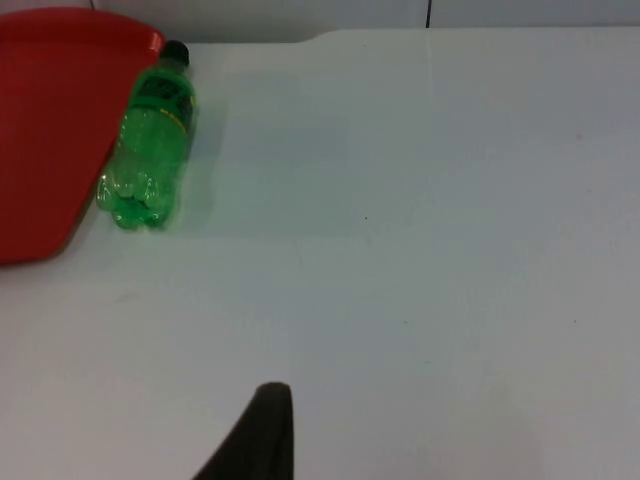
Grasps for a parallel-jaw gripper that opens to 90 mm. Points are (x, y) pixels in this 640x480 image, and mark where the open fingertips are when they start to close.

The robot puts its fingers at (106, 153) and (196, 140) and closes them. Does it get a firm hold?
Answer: Yes

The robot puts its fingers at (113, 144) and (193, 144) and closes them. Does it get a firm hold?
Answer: Yes

